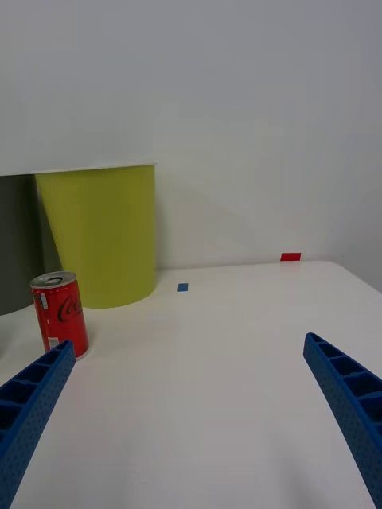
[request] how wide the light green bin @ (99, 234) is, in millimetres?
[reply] Roughly 171mm.
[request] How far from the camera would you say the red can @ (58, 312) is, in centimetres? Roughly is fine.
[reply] Roughly 36cm.
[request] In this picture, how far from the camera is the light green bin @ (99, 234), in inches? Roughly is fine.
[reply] Roughly 19in.
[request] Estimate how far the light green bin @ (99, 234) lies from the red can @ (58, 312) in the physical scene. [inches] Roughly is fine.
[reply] Roughly 6in.
